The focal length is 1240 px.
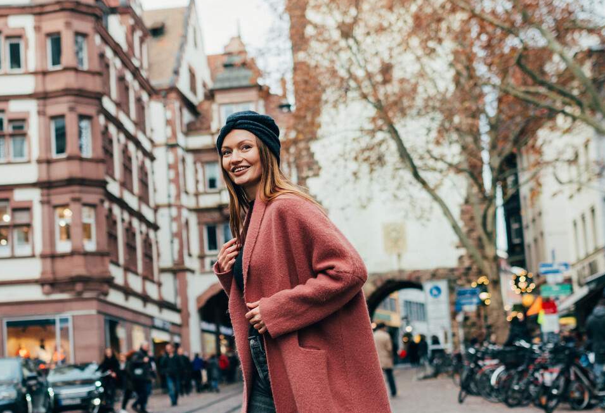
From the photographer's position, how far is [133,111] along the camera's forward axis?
54.8 m

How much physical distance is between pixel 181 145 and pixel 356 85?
94.2 ft

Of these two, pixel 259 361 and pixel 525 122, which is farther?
pixel 525 122

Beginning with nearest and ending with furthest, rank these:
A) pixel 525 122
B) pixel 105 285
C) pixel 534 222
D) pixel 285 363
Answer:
1. pixel 285 363
2. pixel 525 122
3. pixel 105 285
4. pixel 534 222

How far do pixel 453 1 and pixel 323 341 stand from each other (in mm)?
21508

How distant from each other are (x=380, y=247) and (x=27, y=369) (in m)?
38.5

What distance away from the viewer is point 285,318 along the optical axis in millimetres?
4227

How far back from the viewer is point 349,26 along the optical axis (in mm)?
34657

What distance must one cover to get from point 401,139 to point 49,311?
1465 centimetres

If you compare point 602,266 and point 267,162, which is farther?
point 602,266

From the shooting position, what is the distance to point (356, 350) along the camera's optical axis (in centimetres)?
436

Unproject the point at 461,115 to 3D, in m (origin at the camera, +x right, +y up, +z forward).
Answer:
(4.49, 2.57, 35.71)

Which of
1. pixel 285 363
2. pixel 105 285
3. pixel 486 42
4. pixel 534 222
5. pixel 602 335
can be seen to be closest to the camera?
pixel 285 363

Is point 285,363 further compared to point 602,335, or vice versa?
point 602,335

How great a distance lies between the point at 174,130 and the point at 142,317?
1398cm

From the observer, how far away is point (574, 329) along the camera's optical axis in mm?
47299

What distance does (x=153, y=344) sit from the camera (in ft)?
184

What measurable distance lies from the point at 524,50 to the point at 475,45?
3.67 m

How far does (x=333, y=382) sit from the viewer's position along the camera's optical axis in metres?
4.29

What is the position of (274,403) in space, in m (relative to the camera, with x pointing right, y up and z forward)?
(-0.10, -0.69, 4.33)

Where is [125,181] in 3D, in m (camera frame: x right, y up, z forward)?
(-7.34, 1.04, 51.46)

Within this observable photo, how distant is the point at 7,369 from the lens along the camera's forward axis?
78.2ft

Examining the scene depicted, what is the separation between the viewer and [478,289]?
41366mm
